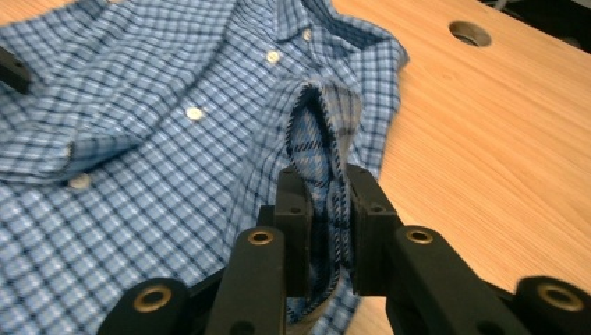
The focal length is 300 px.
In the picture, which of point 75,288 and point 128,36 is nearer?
point 75,288

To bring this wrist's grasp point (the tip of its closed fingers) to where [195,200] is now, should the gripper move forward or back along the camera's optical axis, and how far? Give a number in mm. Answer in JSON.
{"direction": "forward", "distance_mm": 70}

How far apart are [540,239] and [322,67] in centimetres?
20.4

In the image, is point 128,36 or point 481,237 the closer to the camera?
point 481,237

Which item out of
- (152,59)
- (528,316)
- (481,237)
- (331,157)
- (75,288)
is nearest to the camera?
(528,316)

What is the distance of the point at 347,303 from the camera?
16.5cm

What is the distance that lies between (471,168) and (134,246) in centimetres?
23.9

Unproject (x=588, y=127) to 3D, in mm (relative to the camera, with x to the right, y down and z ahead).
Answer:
(276, -37, 282)

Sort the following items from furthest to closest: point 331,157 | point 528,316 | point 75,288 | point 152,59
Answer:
point 152,59, point 75,288, point 331,157, point 528,316

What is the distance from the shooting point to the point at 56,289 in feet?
0.482

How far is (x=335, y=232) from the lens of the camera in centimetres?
8.8

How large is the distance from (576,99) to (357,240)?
361 mm

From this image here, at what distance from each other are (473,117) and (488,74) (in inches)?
3.00

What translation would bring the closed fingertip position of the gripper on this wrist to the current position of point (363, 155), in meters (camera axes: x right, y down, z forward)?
(0.040, -0.015, 0.103)

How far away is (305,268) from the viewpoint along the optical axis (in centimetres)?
7.9

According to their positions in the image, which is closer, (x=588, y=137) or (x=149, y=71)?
(x=149, y=71)

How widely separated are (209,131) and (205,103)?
0.026 m

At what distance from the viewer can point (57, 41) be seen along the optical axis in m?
0.238

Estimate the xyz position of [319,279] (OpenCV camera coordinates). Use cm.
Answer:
(0.8, 3.5, 9.4)

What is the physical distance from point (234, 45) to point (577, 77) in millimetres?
366

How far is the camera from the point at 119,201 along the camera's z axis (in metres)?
0.175

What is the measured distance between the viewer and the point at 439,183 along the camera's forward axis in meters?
0.221

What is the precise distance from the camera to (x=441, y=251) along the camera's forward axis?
0.065m

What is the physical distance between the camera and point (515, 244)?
202 millimetres

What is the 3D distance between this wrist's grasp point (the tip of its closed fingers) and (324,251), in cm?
2.8

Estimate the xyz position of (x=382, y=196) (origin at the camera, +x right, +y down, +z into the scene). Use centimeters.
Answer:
(2.5, 0.8, 8.5)

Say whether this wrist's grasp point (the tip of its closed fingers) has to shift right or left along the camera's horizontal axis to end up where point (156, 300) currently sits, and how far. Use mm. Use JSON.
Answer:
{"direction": "left", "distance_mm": 35}
